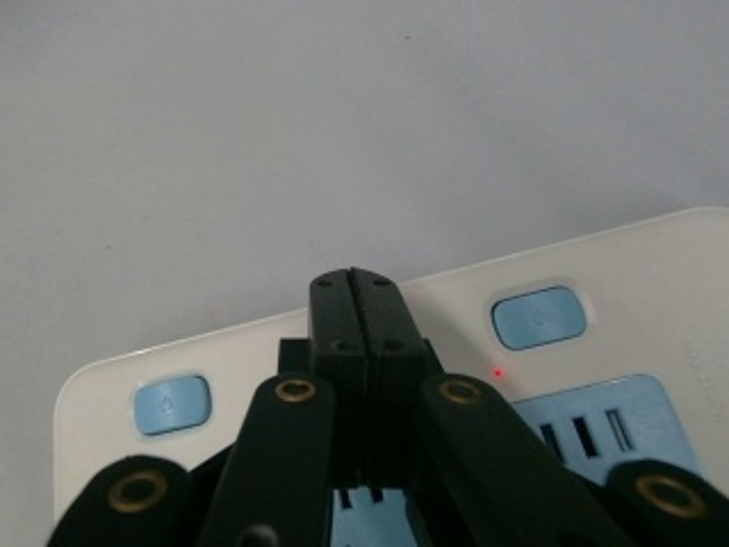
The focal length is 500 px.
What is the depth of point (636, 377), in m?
0.10
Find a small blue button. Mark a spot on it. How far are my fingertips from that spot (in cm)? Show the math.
Where the fingertips would meet: at (336, 302), depth ≈ 11.2 cm
Small blue button: at (171, 402), depth ≈ 11.5 cm
Ahead = object depth - fingertip depth = 11.5 - 11.2 = 0.3 cm
Right of the fingertips ≈ -3.8 cm
Down from the fingertips ≈ 2.4 cm
Straight-line distance = √(ahead² + right² + down²) = √(0.3² + (-3.8)² + 2.4²) = 4.5 cm
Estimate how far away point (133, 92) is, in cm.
19.2
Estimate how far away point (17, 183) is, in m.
0.19
